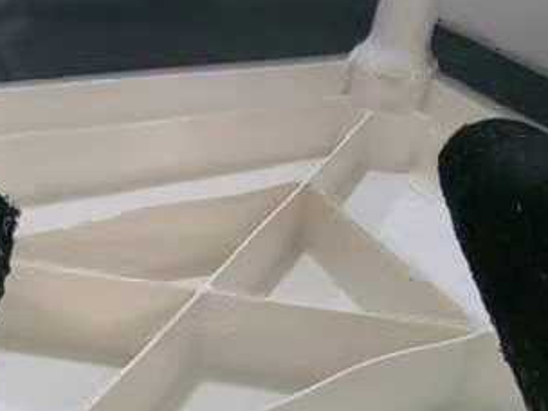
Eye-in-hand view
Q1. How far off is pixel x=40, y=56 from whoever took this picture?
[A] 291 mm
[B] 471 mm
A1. B

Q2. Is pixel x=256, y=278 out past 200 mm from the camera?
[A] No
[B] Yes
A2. B

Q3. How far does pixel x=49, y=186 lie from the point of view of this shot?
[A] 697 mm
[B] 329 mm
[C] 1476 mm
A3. B

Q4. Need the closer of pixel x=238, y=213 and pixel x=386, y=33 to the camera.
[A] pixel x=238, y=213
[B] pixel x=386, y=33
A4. A

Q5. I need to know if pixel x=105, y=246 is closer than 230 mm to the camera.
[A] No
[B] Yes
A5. A

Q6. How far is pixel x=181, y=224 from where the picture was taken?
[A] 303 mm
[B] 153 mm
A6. A

